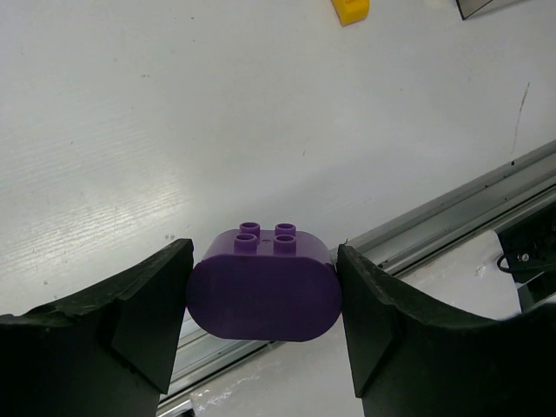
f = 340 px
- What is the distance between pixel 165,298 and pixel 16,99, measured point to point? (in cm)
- 30.6 cm
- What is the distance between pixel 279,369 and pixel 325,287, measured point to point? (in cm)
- 26.3 cm
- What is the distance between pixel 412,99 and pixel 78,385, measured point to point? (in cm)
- 42.6 cm
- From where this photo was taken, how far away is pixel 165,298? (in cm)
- 11.3 cm
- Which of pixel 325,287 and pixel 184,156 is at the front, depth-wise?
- pixel 325,287
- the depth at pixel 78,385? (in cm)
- 6.6 cm
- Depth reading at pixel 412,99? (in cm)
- 40.4 cm
